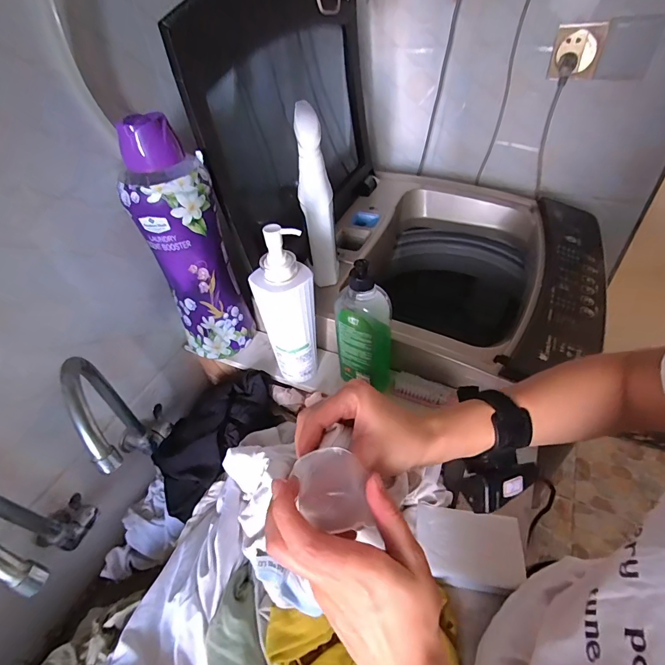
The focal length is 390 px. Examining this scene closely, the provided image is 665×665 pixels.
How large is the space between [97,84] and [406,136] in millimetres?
810

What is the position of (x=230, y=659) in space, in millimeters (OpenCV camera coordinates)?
(-94, 303, 363)

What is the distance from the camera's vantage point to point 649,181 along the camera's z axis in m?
0.909

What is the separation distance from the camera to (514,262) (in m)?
0.900

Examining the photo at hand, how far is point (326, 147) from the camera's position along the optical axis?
42.79 inches

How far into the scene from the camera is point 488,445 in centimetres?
32.5

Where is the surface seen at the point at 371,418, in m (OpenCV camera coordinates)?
(0.029, 0.064, 0.292)

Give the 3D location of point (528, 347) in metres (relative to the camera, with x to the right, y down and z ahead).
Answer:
(0.289, 0.022, 0.579)

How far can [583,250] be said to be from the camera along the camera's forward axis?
29.51 inches

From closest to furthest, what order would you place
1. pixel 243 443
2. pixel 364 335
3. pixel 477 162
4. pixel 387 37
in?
pixel 364 335
pixel 243 443
pixel 387 37
pixel 477 162

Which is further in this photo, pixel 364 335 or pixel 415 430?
pixel 364 335

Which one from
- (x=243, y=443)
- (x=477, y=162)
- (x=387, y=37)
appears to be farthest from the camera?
(x=477, y=162)

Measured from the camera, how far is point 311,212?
0.582 m

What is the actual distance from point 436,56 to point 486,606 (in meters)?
1.081

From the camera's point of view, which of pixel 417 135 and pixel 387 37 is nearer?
pixel 387 37

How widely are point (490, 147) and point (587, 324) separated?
60.0 centimetres

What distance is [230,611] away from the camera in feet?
1.278

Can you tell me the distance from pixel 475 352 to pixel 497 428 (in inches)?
10.95

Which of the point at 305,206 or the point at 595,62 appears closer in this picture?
the point at 305,206

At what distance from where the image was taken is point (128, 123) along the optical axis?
0.439 m

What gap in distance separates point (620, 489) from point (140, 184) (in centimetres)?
161.1

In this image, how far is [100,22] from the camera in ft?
1.512

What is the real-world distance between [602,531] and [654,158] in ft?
3.569
